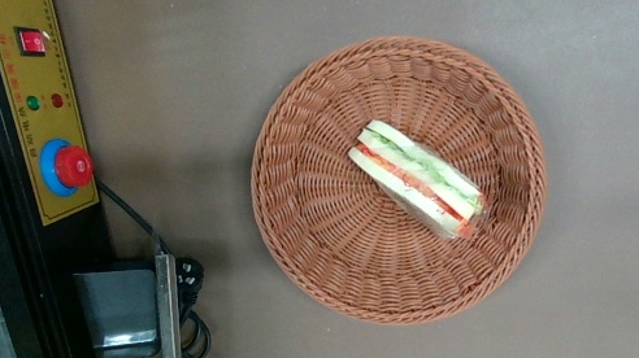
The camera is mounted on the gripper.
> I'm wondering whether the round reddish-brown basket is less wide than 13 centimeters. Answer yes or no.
no
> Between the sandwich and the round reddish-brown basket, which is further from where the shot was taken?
the round reddish-brown basket
